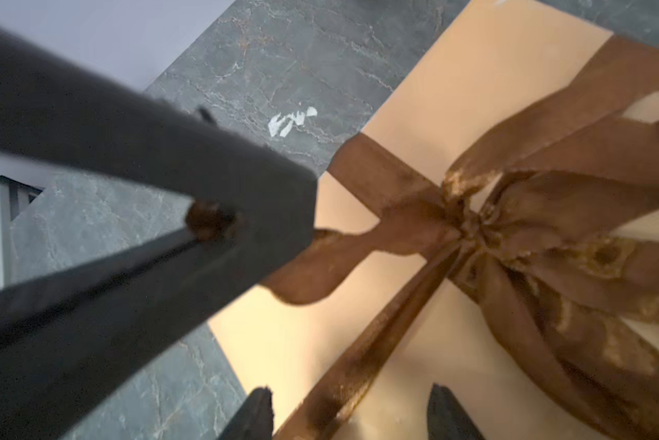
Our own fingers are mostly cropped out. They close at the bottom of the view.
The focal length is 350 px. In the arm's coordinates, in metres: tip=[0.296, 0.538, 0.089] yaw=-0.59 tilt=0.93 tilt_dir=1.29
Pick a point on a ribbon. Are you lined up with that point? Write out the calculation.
Ribbon: at (332, 394)
Where the gripper would land if lowered vertically: (358, 408)
Error right in the picture ≈ -0.008 m
Error up in the picture ≈ 0.003 m
Picture right, in the arm's axes = (cos(yaw), sin(yaw)) = (cos(-0.59), sin(-0.59)) = (0.831, -0.556)
Picture up, in the arm's axes = (-sin(yaw), cos(yaw)) = (0.556, 0.831)
Move = error right · picture right + error up · picture up = -0.008 · (0.831, -0.556) + 0.003 · (0.556, 0.831) = (-0.005, 0.007) m
New position = tip + move = (0.296, 0.538) + (-0.005, 0.007) = (0.291, 0.545) m
Distance to move = √((-0.005)² + 0.007²) = 0.009 m
Lined up (within 0.02 m)? 0.009 < 0.02, so yes
